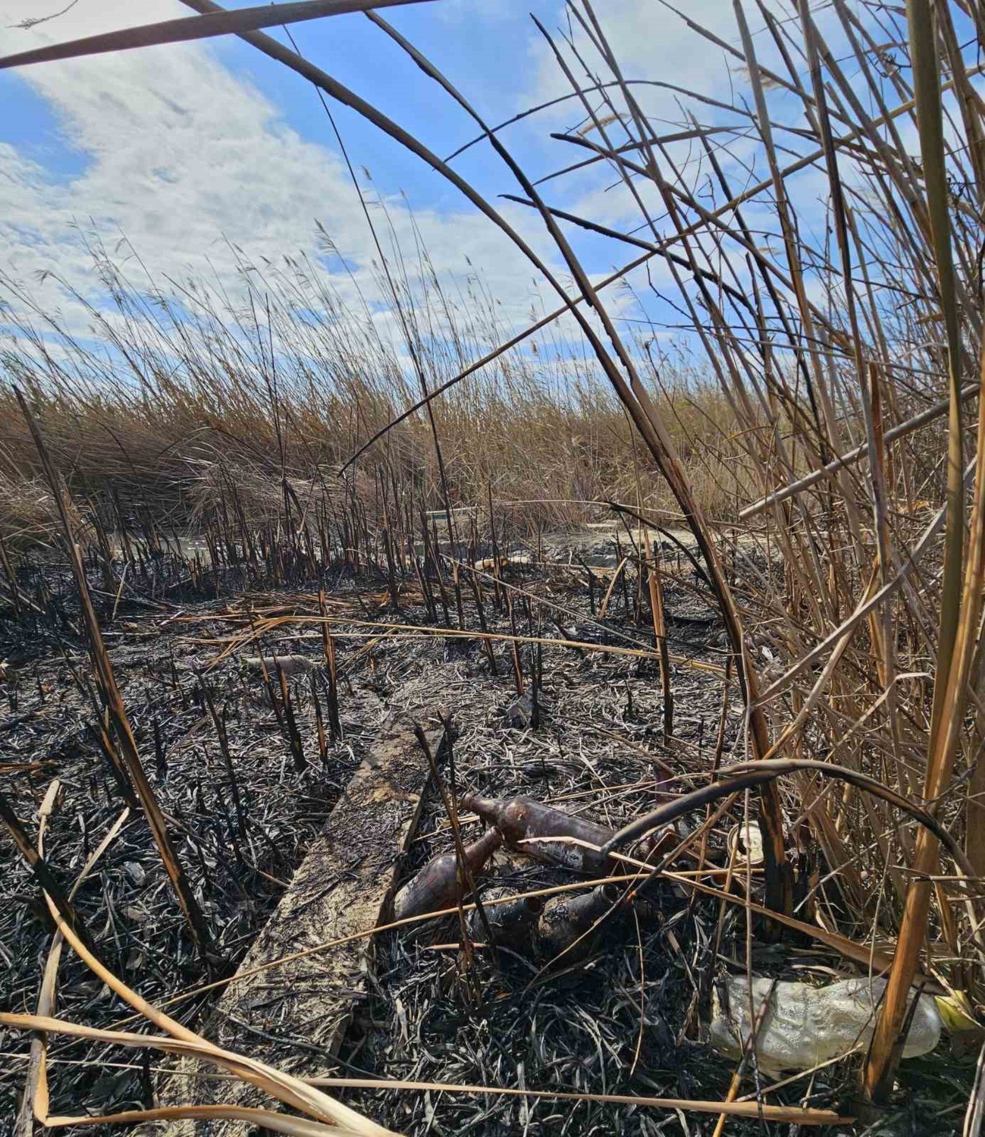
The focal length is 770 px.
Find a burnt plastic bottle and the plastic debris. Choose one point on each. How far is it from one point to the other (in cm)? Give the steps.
Burnt plastic bottle: pixel (545, 826), depth ≈ 111.5 cm
Plastic debris: pixel (811, 1021), depth ≈ 80.6 cm
Difference in the image plane ≈ 27.7 cm
Depth difference = 111.5 - 80.6 = 30.9 cm
Straight-line distance = √(difference in the image plane² + depth difference²) = √(27.7² + 30.9²) = 41.5 cm
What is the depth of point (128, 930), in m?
1.120
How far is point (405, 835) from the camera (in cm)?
121.3
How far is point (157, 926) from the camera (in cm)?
111.8
